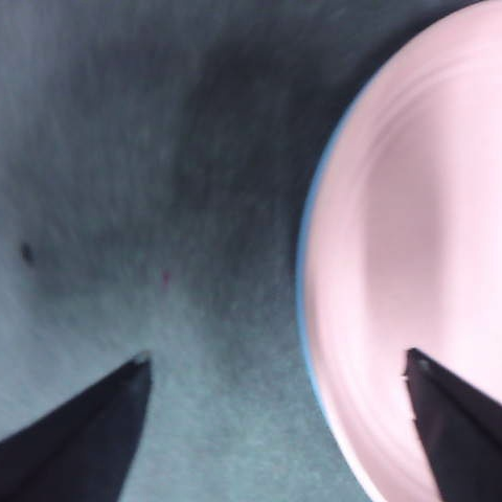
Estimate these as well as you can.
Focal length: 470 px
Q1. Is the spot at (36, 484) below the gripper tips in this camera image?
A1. Yes

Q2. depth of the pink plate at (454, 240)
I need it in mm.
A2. Approximately 189 millimetres

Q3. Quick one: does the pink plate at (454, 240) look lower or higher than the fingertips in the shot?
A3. Higher

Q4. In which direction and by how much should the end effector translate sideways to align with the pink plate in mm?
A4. Right 68 millimetres

